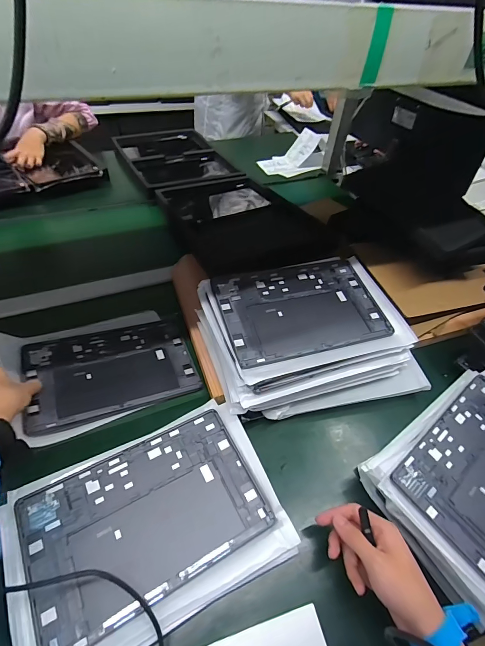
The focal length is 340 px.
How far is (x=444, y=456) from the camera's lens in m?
0.427

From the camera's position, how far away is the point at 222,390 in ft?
1.654

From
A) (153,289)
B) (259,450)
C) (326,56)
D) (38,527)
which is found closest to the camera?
(326,56)

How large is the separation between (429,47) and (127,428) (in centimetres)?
52.8

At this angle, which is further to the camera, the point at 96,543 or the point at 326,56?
the point at 96,543

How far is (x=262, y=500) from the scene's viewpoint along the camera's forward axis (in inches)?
16.10

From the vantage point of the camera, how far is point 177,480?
0.421 metres

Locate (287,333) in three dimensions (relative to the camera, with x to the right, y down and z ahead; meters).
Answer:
(0.068, 0.017, 0.507)

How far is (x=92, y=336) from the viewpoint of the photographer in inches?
23.77

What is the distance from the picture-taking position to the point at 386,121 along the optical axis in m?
1.164

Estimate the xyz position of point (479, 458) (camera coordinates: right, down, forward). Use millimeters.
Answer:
(308, 178, 428)

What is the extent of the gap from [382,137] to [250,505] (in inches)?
50.38

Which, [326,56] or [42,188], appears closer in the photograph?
[326,56]

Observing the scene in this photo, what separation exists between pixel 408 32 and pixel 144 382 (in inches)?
20.60

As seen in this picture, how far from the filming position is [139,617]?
326 mm

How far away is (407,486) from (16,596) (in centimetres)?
43.4

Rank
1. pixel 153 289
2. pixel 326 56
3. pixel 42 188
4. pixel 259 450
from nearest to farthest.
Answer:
pixel 326 56, pixel 259 450, pixel 153 289, pixel 42 188

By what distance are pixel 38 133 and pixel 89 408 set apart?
958 mm

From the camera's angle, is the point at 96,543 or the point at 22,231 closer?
the point at 96,543

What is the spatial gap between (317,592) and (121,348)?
455 millimetres

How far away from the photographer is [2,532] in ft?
1.207

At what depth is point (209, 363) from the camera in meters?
0.546

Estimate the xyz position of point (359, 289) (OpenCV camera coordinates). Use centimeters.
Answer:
(20.1, -5.6, 57.8)
